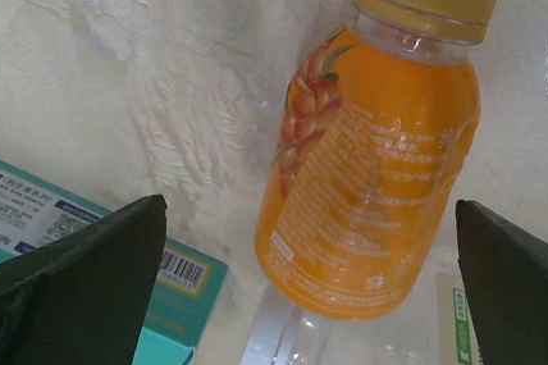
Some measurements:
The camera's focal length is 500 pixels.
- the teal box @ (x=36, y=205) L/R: Left.
